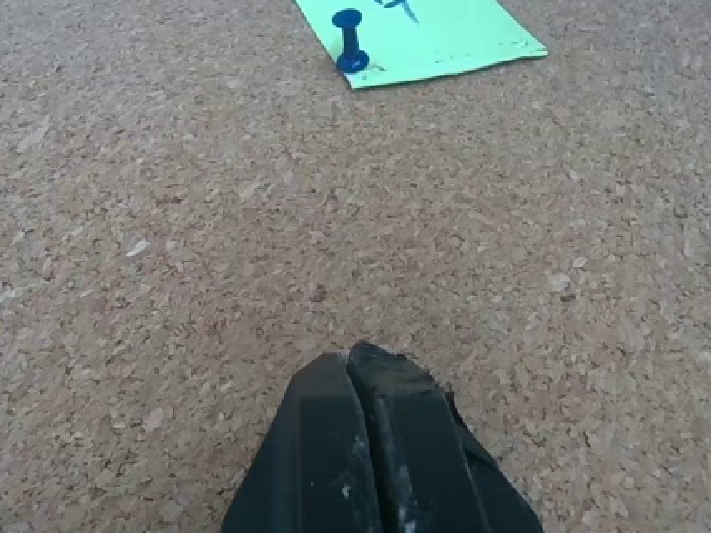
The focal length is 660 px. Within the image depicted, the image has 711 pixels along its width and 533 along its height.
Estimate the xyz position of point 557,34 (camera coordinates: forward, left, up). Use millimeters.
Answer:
(179, -52, 60)

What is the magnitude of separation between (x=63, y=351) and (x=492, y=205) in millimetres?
85

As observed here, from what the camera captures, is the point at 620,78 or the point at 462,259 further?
the point at 620,78

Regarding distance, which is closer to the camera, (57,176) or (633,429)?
(633,429)

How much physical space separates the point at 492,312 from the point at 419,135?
4.9 cm

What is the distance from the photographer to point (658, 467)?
10.0 centimetres

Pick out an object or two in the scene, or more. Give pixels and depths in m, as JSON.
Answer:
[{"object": "dark blue pushpin", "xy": [351, 45], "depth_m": 0.157}]

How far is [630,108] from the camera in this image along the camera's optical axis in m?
0.159

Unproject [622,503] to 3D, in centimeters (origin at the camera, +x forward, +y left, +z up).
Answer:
(9.6, -3.9, -3.5)

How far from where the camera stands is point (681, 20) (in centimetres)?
18.7

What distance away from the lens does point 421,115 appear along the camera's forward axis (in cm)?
15.2

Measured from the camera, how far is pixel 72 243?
119mm

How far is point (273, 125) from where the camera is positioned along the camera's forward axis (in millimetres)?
145

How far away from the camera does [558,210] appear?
13.5cm

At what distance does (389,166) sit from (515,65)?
51mm

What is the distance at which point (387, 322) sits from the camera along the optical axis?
0.113 metres

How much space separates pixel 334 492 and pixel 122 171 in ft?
0.308

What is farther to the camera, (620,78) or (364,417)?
(620,78)
